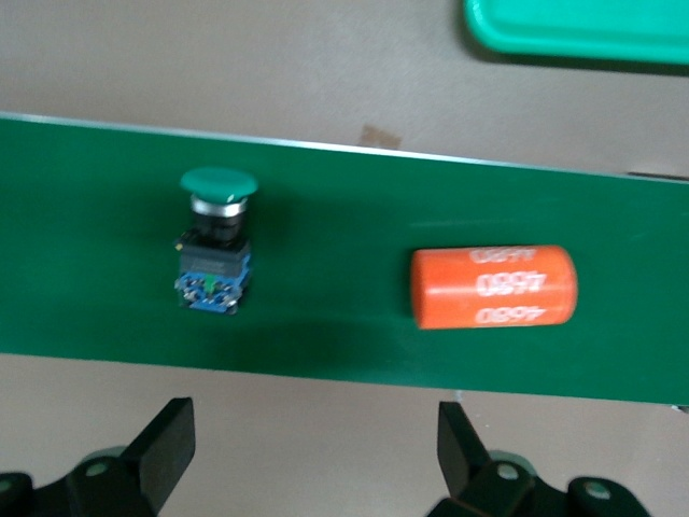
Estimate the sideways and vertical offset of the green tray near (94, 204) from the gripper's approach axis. Left: 0.136 meters, then up: 0.083 meters.
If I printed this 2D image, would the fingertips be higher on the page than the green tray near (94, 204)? No.
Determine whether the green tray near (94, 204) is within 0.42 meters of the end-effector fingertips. Yes.
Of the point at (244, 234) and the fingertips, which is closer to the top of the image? The point at (244, 234).
